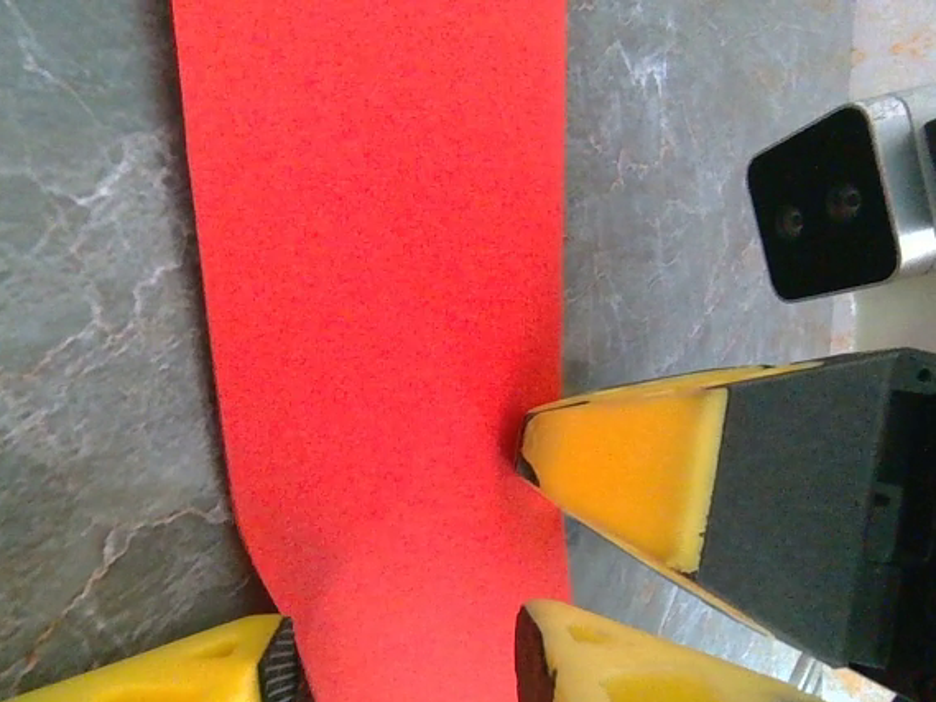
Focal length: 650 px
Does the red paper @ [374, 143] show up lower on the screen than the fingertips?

No.

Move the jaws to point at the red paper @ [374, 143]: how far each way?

0.006 metres left and 0.063 metres up, then it's aligned.

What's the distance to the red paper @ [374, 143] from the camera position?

0.107 metres or so.

